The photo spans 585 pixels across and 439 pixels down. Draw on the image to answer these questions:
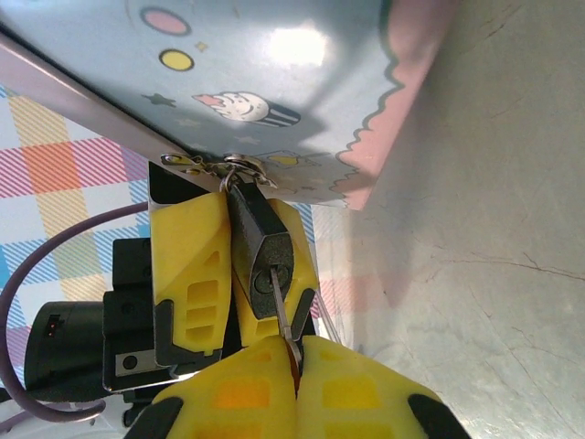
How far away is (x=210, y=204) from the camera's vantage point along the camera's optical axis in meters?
0.116

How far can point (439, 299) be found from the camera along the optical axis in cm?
19.1

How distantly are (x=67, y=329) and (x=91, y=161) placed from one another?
1.792ft

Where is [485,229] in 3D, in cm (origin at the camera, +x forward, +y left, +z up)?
(14.1, -7.8, -0.3)

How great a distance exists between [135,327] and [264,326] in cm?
6.3

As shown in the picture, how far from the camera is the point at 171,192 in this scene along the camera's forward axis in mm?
190

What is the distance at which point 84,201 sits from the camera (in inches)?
26.88

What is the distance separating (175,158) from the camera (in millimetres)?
108

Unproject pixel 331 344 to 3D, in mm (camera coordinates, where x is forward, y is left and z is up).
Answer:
(84, -10, -29)

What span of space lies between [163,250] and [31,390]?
16.3 cm

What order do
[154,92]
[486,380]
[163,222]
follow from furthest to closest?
[486,380] → [163,222] → [154,92]

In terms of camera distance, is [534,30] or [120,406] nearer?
[534,30]

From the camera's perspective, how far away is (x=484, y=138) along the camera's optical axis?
133mm

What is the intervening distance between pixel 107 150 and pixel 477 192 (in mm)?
679

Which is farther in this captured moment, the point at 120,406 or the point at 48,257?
the point at 48,257

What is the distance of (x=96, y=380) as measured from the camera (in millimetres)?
211

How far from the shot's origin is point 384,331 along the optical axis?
29.9 centimetres
